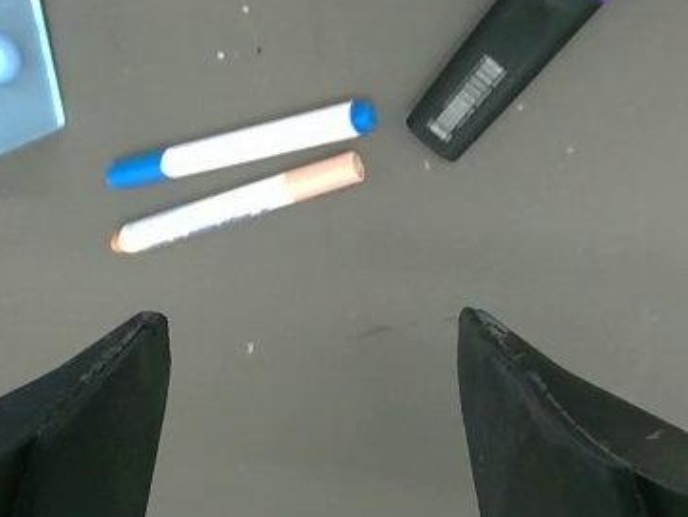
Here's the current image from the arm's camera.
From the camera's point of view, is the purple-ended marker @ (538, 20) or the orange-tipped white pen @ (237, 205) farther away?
The orange-tipped white pen
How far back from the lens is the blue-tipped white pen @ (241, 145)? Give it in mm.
299 mm
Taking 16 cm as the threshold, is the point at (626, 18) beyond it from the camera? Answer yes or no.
Yes
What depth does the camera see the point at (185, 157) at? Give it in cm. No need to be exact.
31 cm
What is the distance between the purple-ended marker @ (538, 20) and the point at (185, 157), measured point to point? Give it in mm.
150 mm
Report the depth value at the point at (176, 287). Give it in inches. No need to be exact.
13 in
